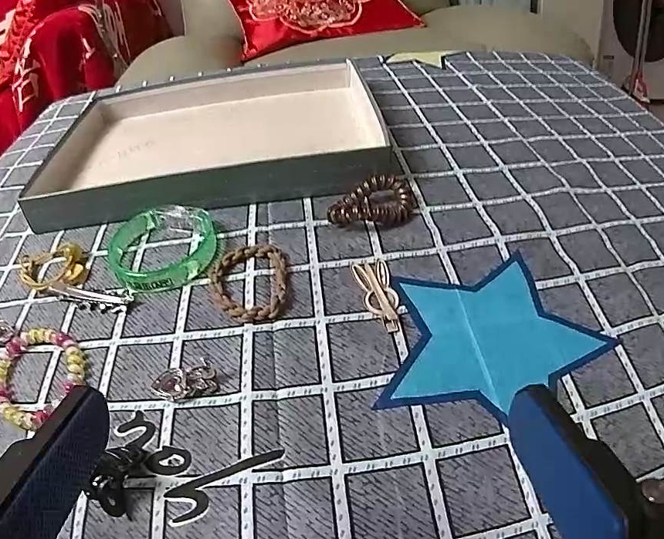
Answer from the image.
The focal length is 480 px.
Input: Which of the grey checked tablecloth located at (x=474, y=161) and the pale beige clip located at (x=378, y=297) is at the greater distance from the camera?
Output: The grey checked tablecloth
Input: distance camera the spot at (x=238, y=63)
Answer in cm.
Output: Approximately 92.6 cm
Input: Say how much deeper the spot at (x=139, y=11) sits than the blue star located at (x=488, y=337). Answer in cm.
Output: Approximately 103.4 cm
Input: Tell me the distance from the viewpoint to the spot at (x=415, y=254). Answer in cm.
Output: Approximately 28.6 cm
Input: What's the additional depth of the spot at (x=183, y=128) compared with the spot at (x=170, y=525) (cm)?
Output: Approximately 26.7 cm
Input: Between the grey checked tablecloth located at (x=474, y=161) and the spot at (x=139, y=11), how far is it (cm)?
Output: Approximately 137.5 cm
